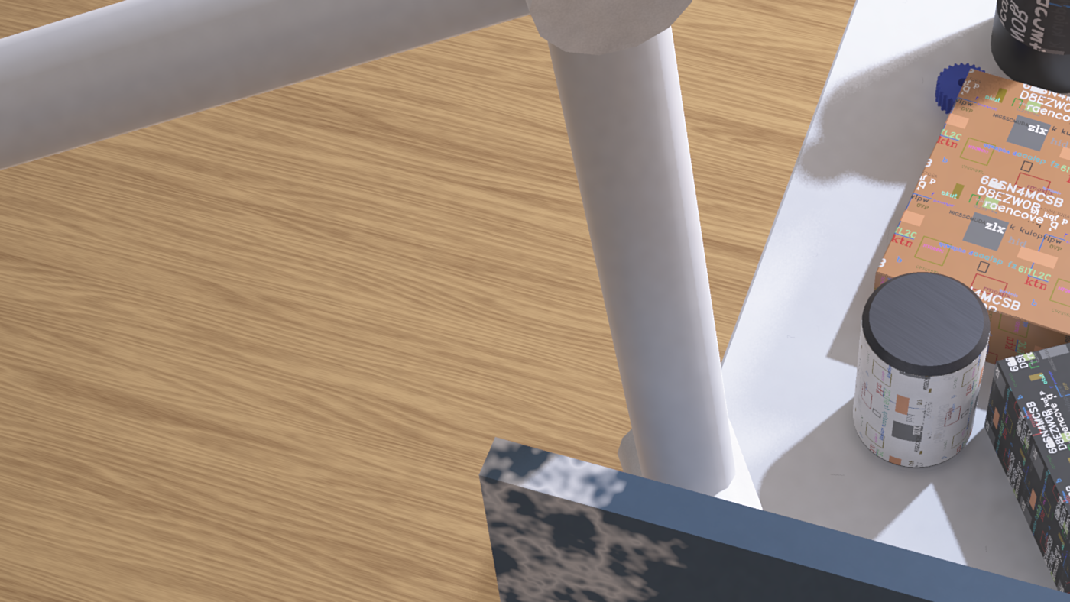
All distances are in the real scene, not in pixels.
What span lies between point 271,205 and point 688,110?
46.2 centimetres

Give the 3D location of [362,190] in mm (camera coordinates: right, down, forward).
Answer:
(-185, -118, 2331)

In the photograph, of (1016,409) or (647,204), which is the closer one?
(647,204)

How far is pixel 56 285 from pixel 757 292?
107.9cm

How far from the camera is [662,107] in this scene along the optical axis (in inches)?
32.68

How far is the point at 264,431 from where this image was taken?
2.16m

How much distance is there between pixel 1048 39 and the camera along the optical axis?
4.789ft

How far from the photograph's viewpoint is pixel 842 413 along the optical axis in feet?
4.47

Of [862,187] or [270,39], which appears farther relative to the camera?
[862,187]

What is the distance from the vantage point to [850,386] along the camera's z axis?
54.05 inches

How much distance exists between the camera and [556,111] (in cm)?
237.7

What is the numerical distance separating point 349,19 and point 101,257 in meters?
1.58

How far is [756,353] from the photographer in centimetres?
139.2

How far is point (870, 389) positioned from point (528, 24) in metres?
1.24

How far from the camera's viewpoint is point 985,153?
1.40m

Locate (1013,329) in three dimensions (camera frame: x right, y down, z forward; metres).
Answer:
(0.294, 0.018, 1.337)

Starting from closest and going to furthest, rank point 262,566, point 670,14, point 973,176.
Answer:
point 670,14
point 973,176
point 262,566
